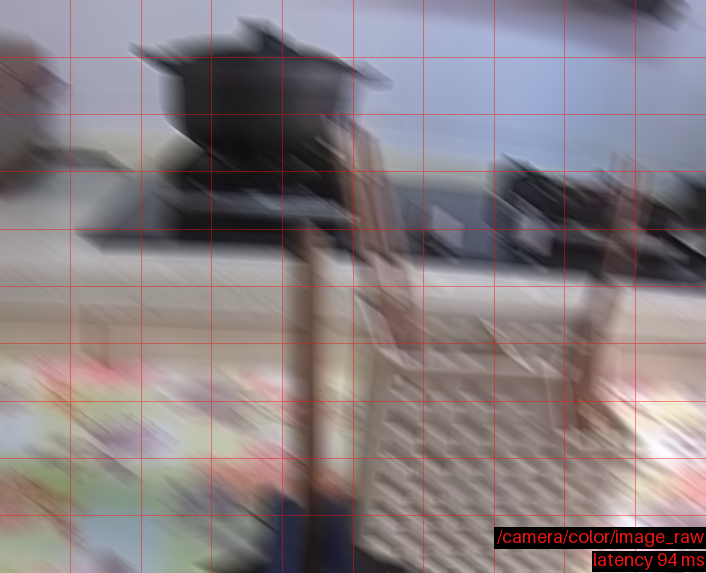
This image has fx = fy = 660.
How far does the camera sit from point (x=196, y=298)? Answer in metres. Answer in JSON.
{"answer_m": 0.547}
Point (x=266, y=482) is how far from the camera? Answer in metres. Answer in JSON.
{"answer_m": 0.434}
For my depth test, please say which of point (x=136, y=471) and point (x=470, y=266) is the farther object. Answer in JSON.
{"answer": "point (x=470, y=266)"}
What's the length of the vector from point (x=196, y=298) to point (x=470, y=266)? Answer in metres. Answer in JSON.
{"answer_m": 0.273}
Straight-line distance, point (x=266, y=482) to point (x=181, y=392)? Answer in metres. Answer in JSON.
{"answer_m": 0.144}
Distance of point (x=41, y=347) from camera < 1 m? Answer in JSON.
{"answer": true}
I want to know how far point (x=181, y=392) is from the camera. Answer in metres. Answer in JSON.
{"answer_m": 0.540}
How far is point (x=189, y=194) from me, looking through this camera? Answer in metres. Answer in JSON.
{"answer_m": 0.740}
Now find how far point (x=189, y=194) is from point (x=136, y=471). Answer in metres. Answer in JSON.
{"answer_m": 0.395}
